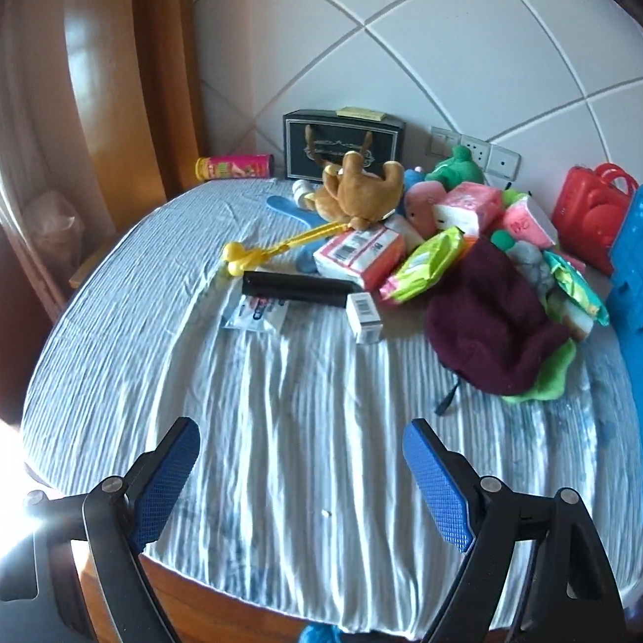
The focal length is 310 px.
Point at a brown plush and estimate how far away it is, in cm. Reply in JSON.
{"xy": [357, 195], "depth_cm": 40.3}
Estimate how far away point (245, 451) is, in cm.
30.1
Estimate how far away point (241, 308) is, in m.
0.40
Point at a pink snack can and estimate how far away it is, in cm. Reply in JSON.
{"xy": [234, 167], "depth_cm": 69.7}
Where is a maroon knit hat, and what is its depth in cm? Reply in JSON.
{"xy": [490, 321], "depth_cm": 33.4}
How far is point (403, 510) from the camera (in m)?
0.26
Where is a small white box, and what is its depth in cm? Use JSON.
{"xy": [365, 317], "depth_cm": 37.6}
